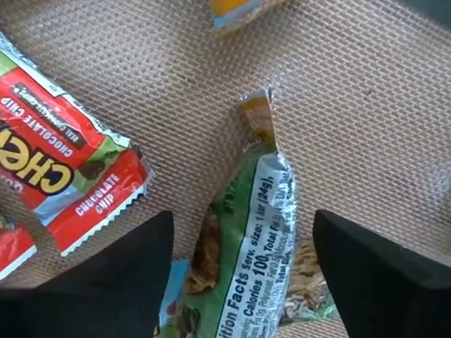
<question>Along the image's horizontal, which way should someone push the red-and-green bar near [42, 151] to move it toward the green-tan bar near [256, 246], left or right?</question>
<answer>right</answer>
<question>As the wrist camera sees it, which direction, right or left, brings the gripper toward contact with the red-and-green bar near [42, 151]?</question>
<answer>left</answer>
